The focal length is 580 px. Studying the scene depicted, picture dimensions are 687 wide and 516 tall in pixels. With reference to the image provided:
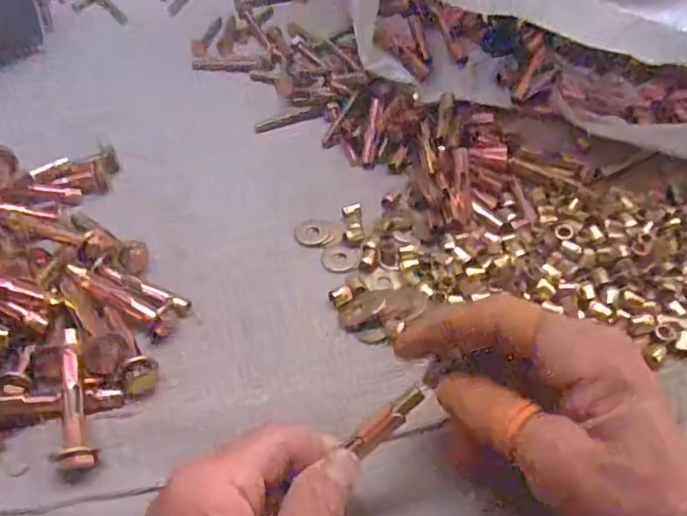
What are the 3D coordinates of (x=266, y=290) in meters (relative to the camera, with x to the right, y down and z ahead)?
(-0.043, 0.019, 0.330)

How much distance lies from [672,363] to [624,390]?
0.121 metres

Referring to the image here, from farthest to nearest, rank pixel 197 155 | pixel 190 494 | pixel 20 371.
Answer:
pixel 197 155
pixel 20 371
pixel 190 494

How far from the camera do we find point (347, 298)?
12.66 inches

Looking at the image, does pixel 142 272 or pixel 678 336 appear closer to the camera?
pixel 678 336

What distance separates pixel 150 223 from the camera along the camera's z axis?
362mm

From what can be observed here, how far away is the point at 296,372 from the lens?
0.293 meters

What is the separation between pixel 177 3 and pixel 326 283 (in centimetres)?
36.7

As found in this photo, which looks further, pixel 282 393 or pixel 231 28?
pixel 231 28

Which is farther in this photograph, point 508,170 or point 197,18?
point 197,18

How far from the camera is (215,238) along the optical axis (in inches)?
14.08

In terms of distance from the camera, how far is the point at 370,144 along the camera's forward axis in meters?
0.403

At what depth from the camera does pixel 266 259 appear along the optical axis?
1.136ft

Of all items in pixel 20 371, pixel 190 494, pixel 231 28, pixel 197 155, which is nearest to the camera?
pixel 190 494

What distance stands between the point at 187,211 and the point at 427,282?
16.1 cm

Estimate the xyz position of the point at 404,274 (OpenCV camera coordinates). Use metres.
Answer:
(0.035, 0.009, 0.329)

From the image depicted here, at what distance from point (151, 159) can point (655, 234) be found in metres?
0.324

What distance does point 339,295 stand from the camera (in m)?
0.320

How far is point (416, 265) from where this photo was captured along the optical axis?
332 mm

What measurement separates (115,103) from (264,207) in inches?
6.36

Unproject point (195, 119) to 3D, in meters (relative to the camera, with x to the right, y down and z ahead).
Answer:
(-0.110, -0.103, 0.433)

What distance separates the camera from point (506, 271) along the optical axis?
12.39 inches

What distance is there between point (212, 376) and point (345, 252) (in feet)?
0.359
